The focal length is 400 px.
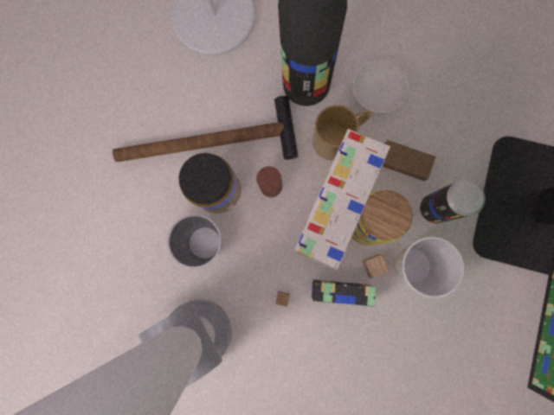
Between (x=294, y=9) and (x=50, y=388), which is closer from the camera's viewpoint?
(x=294, y=9)

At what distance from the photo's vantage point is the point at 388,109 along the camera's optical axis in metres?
0.71

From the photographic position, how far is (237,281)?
70.1cm

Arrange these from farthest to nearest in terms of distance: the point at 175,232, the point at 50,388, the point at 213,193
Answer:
the point at 50,388, the point at 175,232, the point at 213,193

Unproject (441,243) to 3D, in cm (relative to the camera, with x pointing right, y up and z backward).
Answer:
(24.8, -5.4, -60.5)

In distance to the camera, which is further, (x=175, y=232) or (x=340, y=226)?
(x=175, y=232)

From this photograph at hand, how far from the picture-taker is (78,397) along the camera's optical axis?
0.618 ft

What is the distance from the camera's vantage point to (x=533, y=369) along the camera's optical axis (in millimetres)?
574

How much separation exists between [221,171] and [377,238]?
0.817 ft

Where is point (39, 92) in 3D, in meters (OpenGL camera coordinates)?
(-0.448, 0.216, -0.759)

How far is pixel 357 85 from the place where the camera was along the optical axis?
72.4cm

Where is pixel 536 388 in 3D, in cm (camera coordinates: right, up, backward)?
(35.9, -25.1, -55.8)

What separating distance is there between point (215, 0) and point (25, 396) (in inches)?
30.81

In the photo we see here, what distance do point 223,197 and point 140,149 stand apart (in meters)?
0.20

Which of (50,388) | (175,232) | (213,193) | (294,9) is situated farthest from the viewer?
(50,388)

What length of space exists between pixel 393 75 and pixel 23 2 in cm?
72.3

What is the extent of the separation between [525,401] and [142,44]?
918 mm

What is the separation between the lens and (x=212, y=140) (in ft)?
2.33

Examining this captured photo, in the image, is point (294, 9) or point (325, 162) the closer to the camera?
point (294, 9)

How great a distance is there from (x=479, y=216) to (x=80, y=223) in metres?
0.70

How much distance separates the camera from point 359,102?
70.9 cm

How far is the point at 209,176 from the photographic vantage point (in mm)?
608

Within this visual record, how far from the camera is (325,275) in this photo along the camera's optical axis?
696 millimetres
